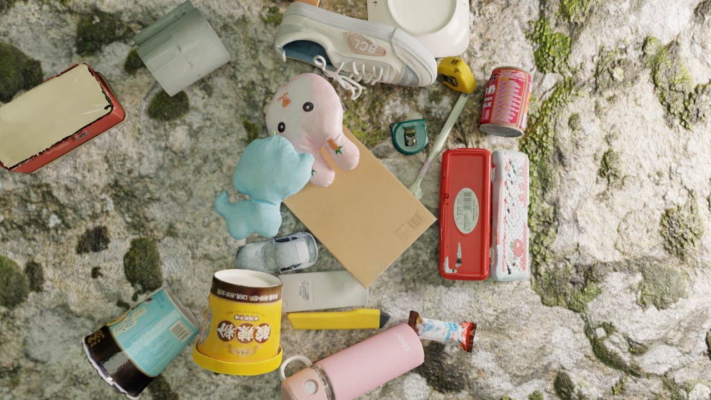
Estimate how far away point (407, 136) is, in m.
0.767
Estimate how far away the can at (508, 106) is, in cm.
77.7
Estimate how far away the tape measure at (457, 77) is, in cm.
77.4
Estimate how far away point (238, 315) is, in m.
0.632
